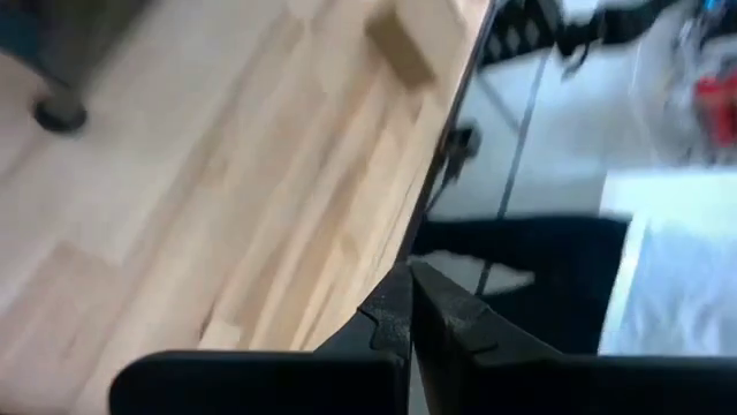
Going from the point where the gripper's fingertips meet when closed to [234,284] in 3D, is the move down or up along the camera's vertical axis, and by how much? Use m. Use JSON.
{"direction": "down", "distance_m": 0.047}

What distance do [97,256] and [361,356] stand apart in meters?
0.305

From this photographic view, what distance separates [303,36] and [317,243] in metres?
0.213

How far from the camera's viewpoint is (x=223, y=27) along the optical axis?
1.061 feet

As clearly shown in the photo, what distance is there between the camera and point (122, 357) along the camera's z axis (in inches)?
10.99

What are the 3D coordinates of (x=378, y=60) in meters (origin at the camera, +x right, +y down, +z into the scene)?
(0.009, -0.180, 0.446)

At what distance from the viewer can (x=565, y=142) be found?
266.4cm

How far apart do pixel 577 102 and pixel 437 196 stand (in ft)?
9.176

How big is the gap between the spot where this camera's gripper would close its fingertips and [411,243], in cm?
39.0

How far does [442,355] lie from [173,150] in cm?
29.6

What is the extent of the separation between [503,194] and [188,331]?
2.025m

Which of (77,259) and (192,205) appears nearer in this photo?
(77,259)

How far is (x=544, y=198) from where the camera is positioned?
2.428m

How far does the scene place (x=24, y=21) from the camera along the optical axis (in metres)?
0.234

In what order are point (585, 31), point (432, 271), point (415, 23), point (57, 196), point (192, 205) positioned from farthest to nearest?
point (585, 31) → point (415, 23) → point (192, 205) → point (57, 196) → point (432, 271)

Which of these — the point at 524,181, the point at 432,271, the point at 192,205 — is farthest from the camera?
the point at 524,181

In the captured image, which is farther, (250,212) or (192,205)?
(250,212)

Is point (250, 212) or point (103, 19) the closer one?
point (103, 19)

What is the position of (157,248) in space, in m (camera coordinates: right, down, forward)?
(-0.169, 0.030, 0.293)

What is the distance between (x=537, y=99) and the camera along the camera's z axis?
7.694 ft

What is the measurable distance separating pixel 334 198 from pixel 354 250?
0.066 metres

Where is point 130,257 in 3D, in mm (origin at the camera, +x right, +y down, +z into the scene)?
(-183, 36, 281)

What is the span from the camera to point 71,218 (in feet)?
0.843

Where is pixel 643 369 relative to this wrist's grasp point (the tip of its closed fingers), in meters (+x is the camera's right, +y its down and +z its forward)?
(0.015, -0.004, -0.075)

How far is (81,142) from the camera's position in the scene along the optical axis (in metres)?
0.259

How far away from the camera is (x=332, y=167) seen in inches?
15.98

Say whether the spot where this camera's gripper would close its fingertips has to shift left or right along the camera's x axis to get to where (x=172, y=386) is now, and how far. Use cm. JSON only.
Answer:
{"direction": "left", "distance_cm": 2.9}
